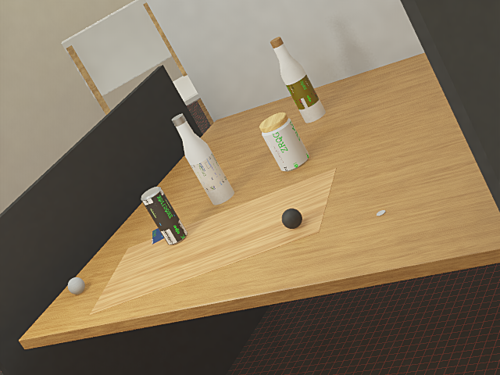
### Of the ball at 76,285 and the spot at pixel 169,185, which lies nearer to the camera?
the ball at 76,285

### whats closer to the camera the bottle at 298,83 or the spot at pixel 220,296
the spot at pixel 220,296

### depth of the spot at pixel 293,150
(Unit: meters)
approx. 2.41 m

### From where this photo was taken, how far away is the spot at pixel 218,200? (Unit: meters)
approx. 2.48 m

